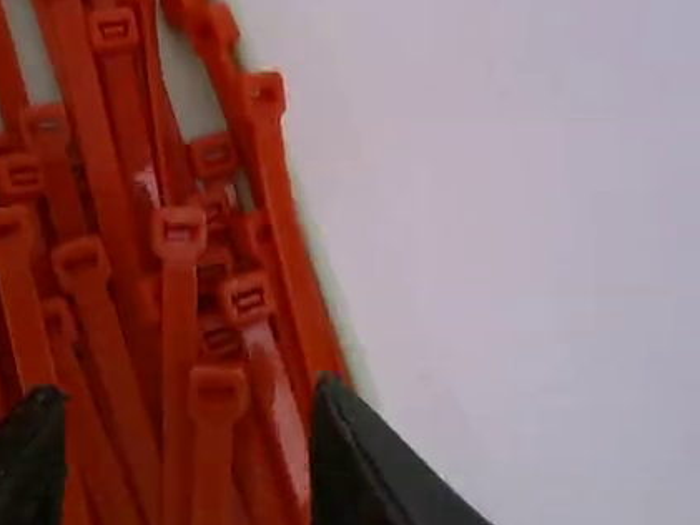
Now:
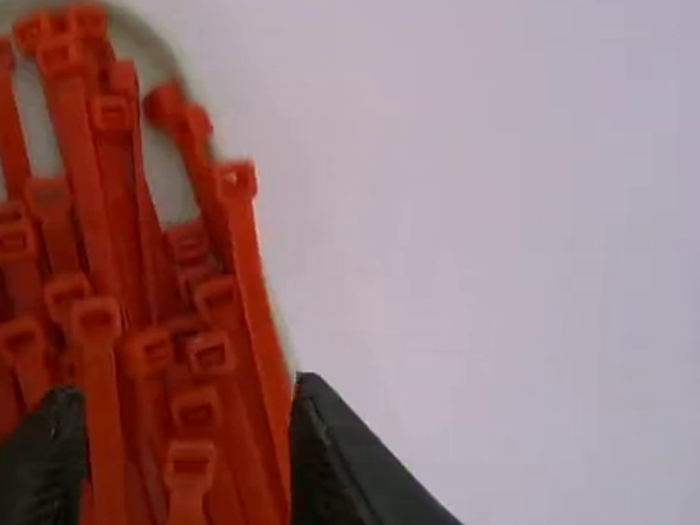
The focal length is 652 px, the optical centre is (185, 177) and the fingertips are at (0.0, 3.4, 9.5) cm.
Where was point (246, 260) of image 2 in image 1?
[275, 181]
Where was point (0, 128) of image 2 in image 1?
out of view
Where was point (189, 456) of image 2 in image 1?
[214, 384]
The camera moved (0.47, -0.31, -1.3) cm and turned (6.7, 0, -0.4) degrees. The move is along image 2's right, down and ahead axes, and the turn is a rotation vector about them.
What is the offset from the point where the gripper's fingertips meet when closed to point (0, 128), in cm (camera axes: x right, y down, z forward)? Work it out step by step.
Match in image 1: out of view, so can't triangulate
Depth by eye ≈ 14.3 cm
Right of the camera = (x - centre x) * depth / focal length = (0 - 185) * 14.3 / 652 = -4.1 cm
Down from the camera = (y - centre y) * depth / focal length = (128 - 177) * 14.3 / 652 = -1.1 cm
From the fingertips = (right, down, depth) - fingertips = (-4.1, -1.1, 14.3) - (0.0, 3.4, 9.5) = (-4.1, -4.5, 4.8) cm
Between the fingers? no
